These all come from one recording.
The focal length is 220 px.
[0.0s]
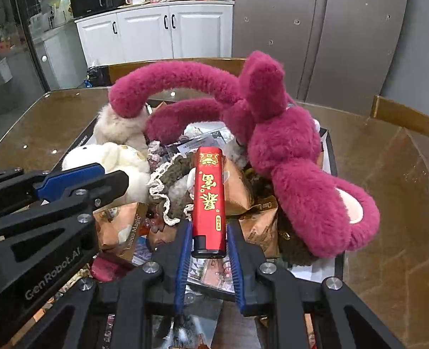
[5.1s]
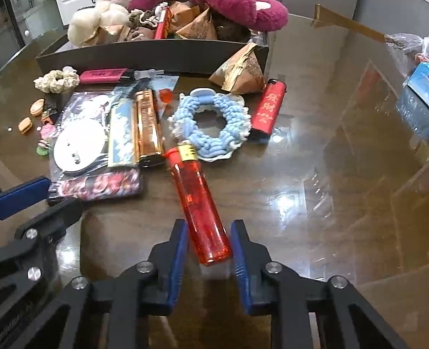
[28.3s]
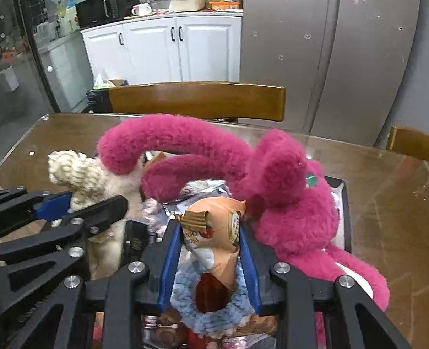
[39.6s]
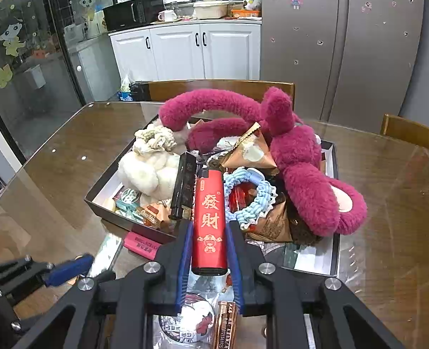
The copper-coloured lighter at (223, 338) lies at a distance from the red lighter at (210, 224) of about 0.136 meters.
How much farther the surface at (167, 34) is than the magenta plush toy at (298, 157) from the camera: 1.223 meters.
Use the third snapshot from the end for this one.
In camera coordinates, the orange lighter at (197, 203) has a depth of 0.131 meters.
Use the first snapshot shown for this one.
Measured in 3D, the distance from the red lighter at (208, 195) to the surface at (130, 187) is 0.077 meters.
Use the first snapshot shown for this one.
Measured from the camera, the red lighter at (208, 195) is 0.134 meters away.
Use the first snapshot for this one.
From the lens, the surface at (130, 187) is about 0.173 meters away.
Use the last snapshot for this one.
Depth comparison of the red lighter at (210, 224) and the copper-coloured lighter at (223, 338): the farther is the copper-coloured lighter.
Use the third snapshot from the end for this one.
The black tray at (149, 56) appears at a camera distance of 0.201 meters.
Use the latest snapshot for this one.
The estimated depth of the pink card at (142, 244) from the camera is 0.243 meters.
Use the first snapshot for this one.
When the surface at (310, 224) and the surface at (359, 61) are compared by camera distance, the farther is the surface at (359, 61).
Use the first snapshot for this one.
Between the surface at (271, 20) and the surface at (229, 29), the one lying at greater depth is the surface at (229, 29).
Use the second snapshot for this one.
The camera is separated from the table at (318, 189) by 0.153 meters.
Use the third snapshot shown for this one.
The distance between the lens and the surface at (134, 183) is 0.199 meters.
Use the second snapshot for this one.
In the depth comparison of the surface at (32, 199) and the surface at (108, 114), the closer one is the surface at (32, 199).
